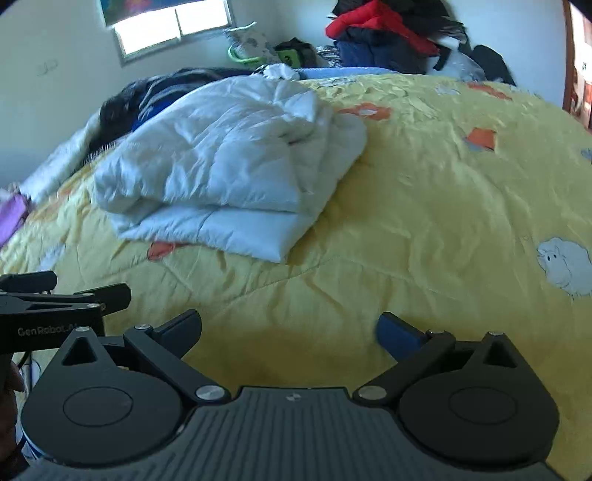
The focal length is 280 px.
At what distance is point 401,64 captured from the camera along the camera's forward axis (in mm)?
1211

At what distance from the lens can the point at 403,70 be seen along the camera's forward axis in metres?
1.236

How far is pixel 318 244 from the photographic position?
212mm

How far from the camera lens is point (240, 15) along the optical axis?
6.131ft

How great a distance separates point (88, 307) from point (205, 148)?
14.8cm

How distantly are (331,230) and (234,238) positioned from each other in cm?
7.6

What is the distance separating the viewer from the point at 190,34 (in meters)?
1.685

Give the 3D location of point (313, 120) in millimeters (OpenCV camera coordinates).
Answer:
(21, -132, 260)

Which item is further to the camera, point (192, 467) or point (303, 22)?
point (303, 22)

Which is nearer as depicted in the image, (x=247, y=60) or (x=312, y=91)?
(x=312, y=91)

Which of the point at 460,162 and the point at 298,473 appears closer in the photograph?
the point at 298,473

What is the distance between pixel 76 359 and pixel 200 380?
4.4cm

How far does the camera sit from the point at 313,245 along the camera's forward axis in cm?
21.2

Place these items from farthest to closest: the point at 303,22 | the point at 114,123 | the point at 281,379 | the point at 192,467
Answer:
the point at 303,22 → the point at 114,123 → the point at 281,379 → the point at 192,467

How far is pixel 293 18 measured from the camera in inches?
80.65

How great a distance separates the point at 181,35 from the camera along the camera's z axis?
165.0cm

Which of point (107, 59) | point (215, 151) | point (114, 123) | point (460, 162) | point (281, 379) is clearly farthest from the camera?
point (107, 59)

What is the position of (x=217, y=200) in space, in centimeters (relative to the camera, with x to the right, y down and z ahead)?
(-5.8, -3.7, 20.5)

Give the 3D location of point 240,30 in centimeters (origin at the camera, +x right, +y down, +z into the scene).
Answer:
(-42.7, -177.4, 169.0)

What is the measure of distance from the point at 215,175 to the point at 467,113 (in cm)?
45.0

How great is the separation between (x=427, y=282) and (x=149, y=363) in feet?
0.539

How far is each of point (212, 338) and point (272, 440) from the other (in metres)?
0.136

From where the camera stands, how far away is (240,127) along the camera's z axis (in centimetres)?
21.4
